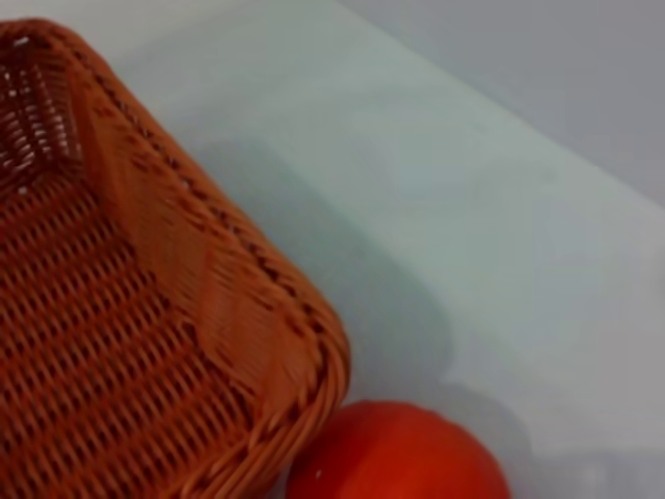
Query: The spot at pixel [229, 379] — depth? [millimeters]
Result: around 361 mm
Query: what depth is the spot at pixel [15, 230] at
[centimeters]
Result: around 42.4 cm
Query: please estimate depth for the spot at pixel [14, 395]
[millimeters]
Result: around 356 mm
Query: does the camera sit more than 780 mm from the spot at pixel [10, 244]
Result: no
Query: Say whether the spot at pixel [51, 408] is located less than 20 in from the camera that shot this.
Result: yes
